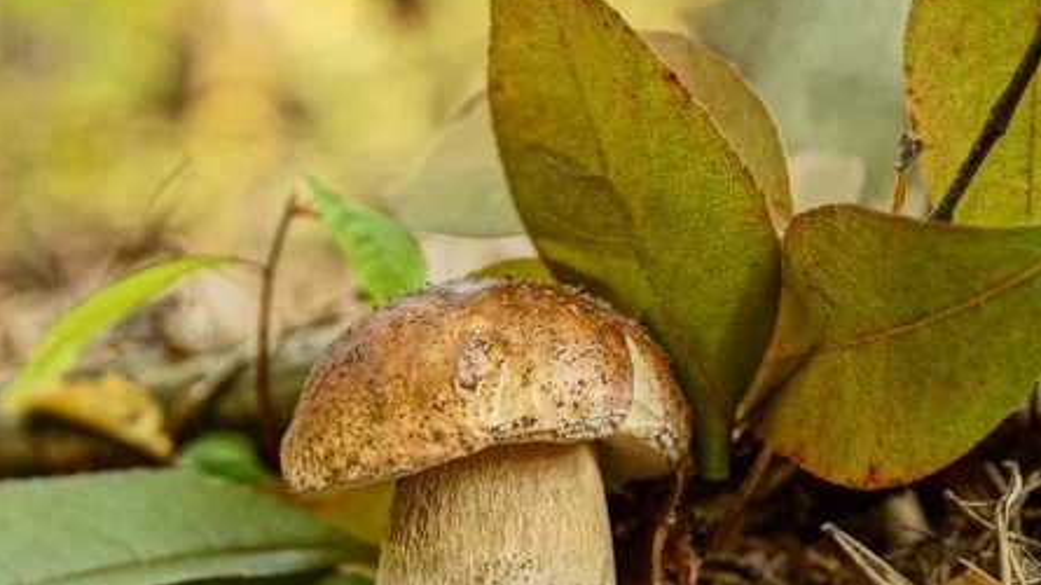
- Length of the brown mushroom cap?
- Estimated 2.3 inches.
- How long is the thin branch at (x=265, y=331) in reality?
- Around 2.3 inches, longest side.
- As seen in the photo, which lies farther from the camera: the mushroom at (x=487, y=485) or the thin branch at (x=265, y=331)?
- The thin branch lies farther out.
